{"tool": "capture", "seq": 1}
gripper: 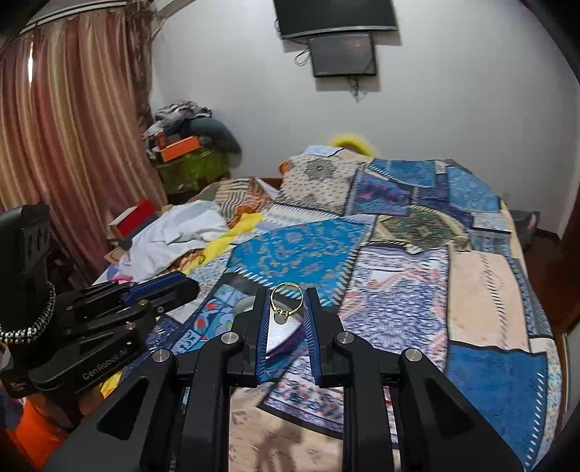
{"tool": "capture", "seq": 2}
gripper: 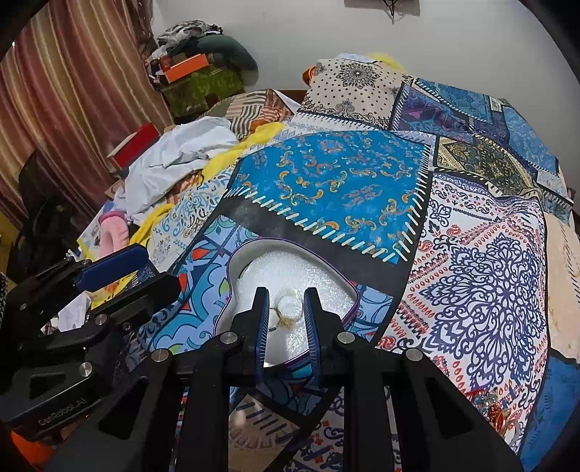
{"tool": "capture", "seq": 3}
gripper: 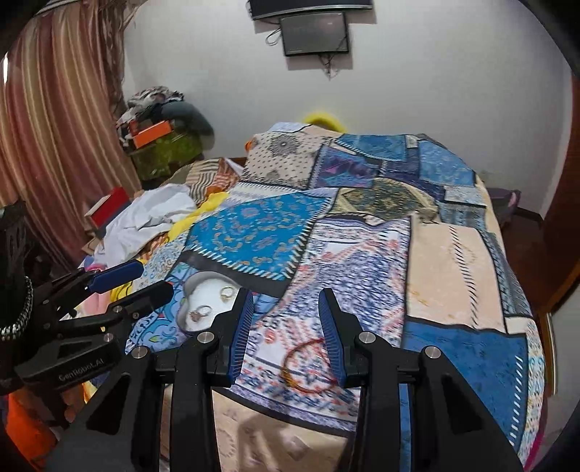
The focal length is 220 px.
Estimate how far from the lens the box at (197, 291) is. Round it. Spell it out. Thirty centimetres
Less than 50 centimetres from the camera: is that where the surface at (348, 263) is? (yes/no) Yes
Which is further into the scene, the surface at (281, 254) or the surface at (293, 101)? The surface at (293, 101)
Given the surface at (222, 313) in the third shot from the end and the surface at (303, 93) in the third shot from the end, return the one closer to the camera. The surface at (222, 313) in the third shot from the end
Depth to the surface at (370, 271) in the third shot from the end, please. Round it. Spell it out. Thirty-five centimetres
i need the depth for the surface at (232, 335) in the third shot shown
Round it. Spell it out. Eight centimetres
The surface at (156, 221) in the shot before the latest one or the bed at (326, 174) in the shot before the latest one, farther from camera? The surface at (156, 221) in the shot before the latest one
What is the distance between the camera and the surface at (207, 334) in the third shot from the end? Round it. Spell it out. Thirty centimetres
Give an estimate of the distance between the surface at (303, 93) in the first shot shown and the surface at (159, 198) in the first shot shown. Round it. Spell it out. One hundred thirty-nine centimetres
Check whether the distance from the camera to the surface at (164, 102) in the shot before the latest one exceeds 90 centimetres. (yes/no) Yes
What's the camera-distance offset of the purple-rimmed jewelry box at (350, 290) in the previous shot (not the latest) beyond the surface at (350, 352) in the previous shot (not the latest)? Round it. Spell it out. Seven centimetres
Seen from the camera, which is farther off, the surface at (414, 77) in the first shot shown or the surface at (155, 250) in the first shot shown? The surface at (414, 77) in the first shot shown
